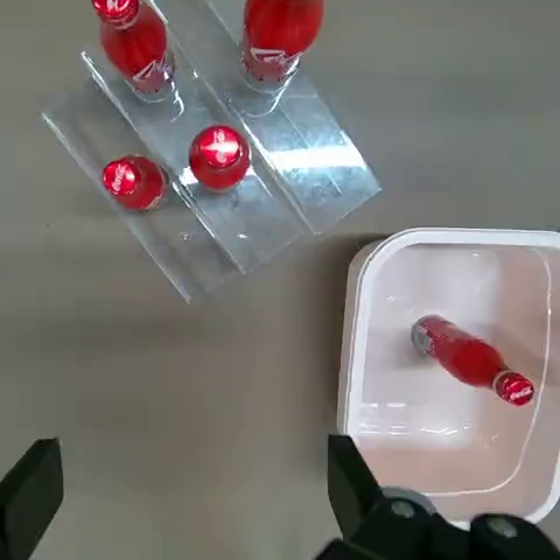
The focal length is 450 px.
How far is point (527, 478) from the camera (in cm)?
51.7
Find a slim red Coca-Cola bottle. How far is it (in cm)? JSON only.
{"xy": [282, 28], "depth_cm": 27.9}
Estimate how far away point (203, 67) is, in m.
0.529
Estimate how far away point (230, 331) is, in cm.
59.6
